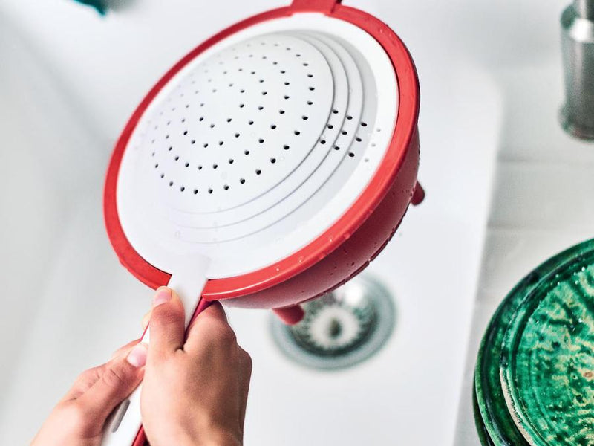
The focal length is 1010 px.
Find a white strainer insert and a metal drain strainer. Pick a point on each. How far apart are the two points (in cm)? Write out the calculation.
White strainer insert: at (258, 146), depth ~ 63.2 cm
Metal drain strainer: at (340, 327), depth ~ 93.3 cm
Gap in the image plane ~ 15.9 cm
Depth gap = 93.3 - 63.2 = 30.1 cm
Total distance = sqrt(gap in the image plane**2 + depth gap**2) = sqrt(15.9**2 + 30.1**2) = 34.0 cm
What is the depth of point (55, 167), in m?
0.987
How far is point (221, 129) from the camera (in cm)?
64.7
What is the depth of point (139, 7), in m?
0.894
